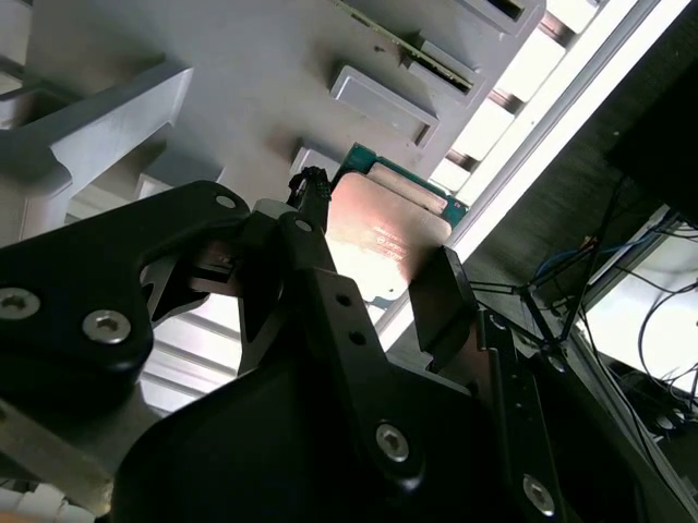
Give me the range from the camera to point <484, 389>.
The camera is 4 in from point <484, 389>.
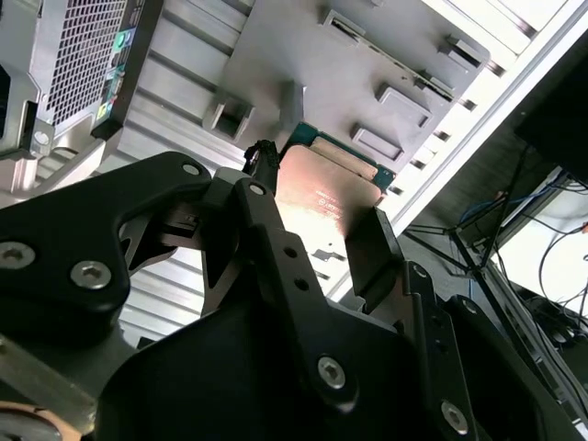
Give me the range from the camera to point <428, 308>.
The camera is 4 in from point <428, 308>.
